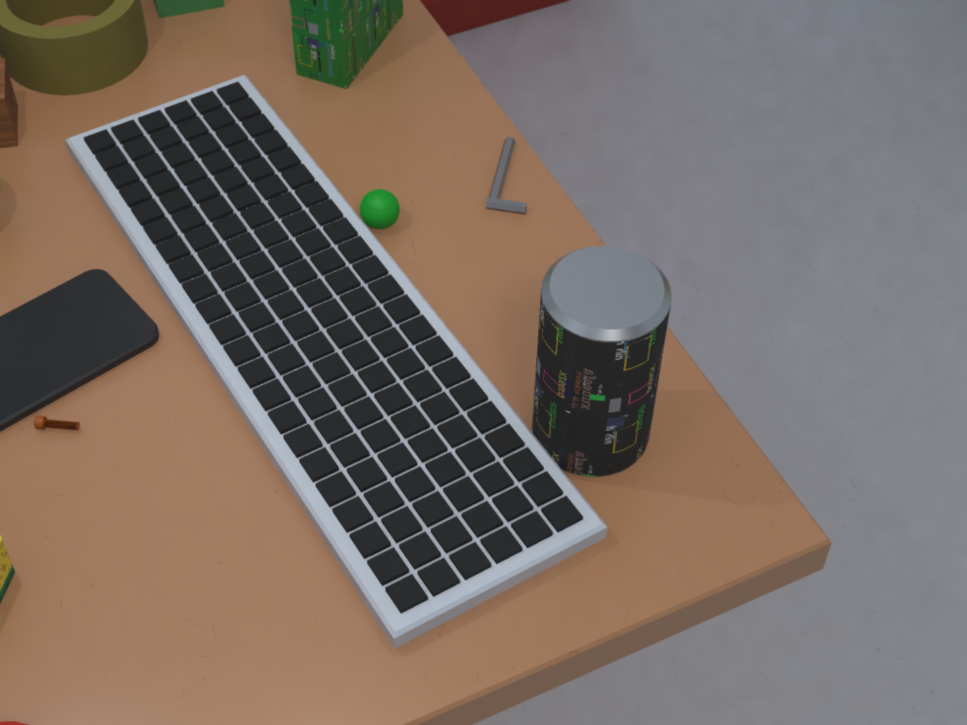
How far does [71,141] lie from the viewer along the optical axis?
1.001 m

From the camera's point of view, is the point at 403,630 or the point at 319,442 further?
the point at 319,442

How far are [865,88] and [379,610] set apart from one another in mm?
1768

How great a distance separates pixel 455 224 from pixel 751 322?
1110 mm

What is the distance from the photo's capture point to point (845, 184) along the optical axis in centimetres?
219.7

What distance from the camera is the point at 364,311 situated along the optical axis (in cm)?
90.8

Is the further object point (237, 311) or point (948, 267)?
point (948, 267)

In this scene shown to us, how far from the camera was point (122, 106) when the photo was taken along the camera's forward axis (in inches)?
41.16

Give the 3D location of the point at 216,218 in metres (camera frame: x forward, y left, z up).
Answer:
(0.955, 0.166, 0.089)

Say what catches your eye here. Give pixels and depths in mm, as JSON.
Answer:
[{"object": "keyboard", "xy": [335, 360], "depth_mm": 880}, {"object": "bolt", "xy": [55, 424], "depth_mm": 861}]

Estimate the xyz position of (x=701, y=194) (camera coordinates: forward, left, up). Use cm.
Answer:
(217.9, -30.8, 23.7)

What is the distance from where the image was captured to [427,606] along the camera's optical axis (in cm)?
77.9

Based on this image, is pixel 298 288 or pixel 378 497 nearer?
pixel 378 497

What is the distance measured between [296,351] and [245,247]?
91mm

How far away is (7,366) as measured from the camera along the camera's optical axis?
0.884 m

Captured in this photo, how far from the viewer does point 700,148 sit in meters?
2.242

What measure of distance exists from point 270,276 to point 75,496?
178 mm

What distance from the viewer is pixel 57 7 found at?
109.9 centimetres
